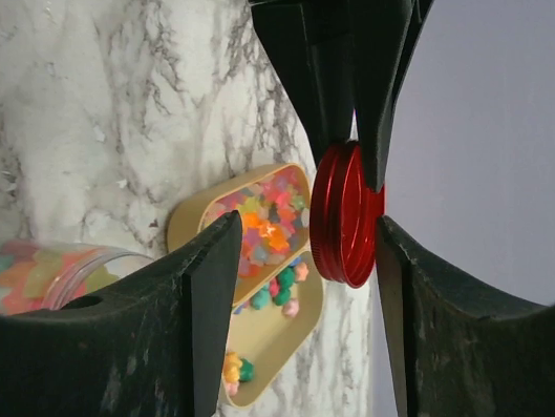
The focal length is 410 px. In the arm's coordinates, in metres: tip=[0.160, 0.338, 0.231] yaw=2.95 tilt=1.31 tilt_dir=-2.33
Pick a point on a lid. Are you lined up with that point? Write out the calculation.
Lid: at (343, 214)
Spot straight below the gripper: (1, 219)
Gap right in the picture ≈ 0.015 m
Gap up in the picture ≈ 0.003 m
Picture right, in the arm's axes = (cos(yaw), sin(yaw)) = (cos(2.95), sin(2.95)) = (-0.982, 0.190)
Picture up, in the arm's axes = (-sin(yaw), cos(yaw)) = (-0.190, -0.982)
Move = gap right · picture right + gap up · picture up = 0.015 · (-0.982, 0.190) + 0.003 · (-0.190, -0.982) = (-0.015, 0.000) m
Target = tip + move = (0.160, 0.338) + (-0.015, 0.000) = (0.145, 0.338) m
Distance to move = √((-0.015)² + 0.000²) = 0.015 m
Lined up (within 0.02 m)? 0.015 < 0.02, so yes
